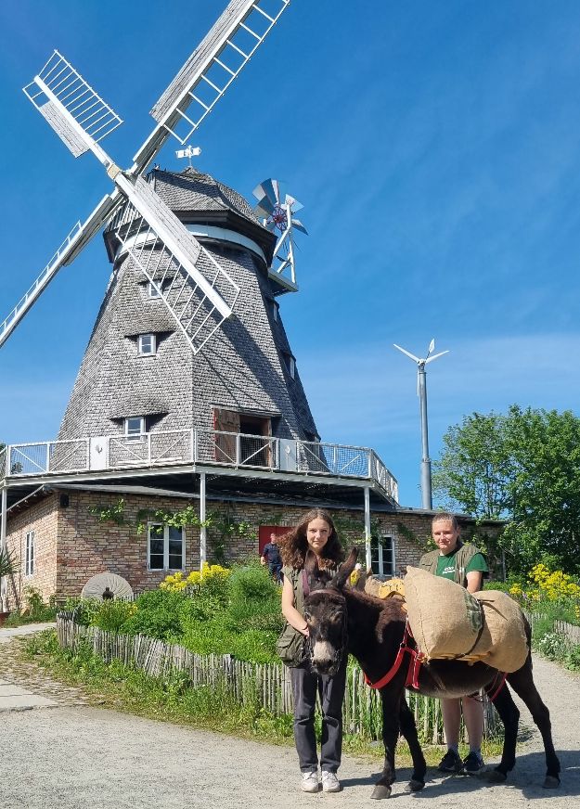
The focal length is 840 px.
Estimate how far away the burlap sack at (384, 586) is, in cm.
614.8
